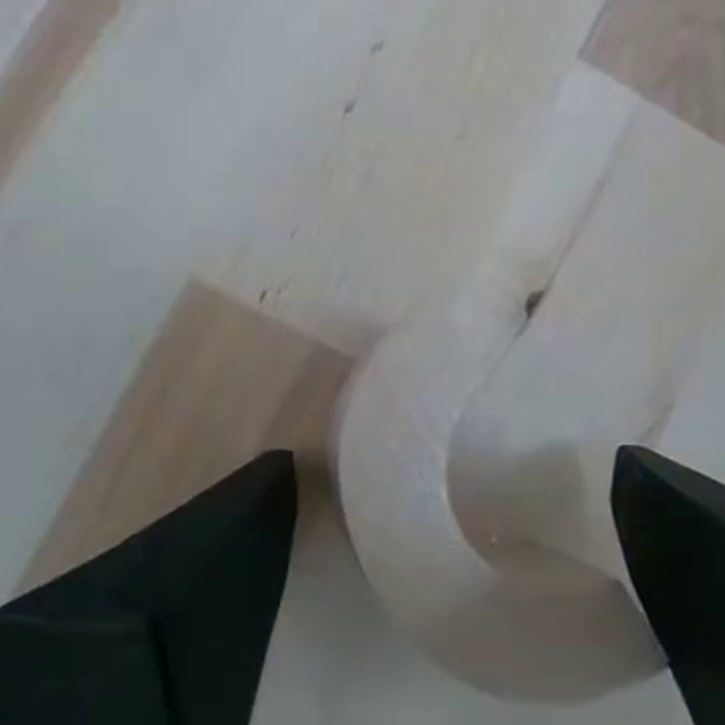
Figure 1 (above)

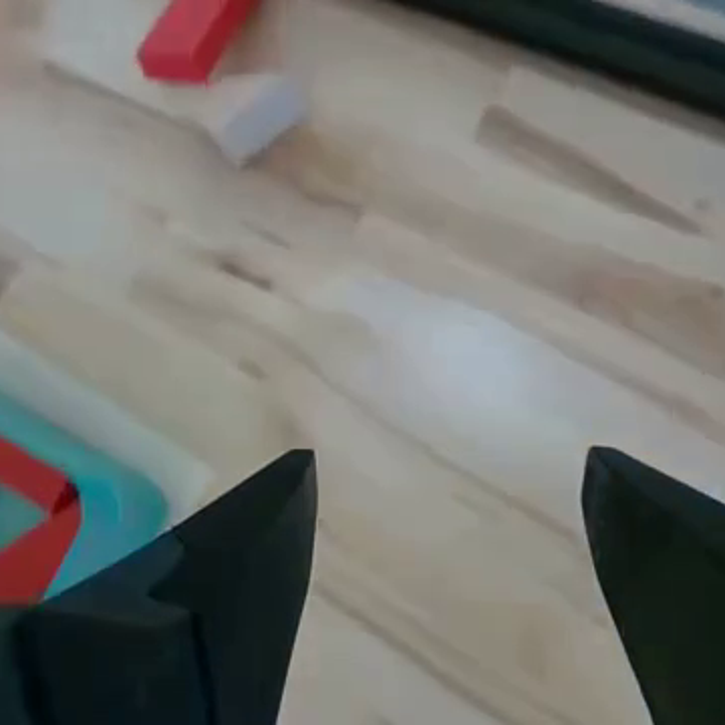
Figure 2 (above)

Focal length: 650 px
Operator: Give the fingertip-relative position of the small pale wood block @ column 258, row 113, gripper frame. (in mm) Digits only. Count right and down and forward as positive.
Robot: [-71, -59, 212]
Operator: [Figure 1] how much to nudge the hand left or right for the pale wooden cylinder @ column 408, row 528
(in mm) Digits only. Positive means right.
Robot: -9
